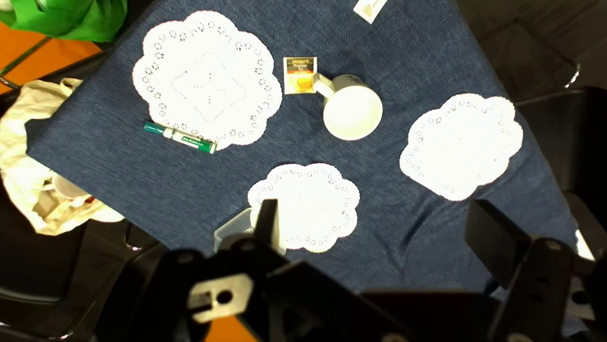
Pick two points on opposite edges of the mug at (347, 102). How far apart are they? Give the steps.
True span: about 9.0 cm
Edge pixels: (323, 110), (376, 94)
Span in pixels = sqrt((376 - 323)^2 + (110 - 94)^2) = 55 px
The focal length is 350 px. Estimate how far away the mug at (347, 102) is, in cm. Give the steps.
Depth = focal length * true span / span in pixels = 350 * 9.0 / 55 = 57.3 cm
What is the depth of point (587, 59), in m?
1.54
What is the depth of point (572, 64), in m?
1.51
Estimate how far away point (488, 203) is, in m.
0.15
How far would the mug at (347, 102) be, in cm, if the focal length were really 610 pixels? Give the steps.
Depth = focal length * true span / span in pixels = 610 * 9.0 / 55 = 99.8 cm
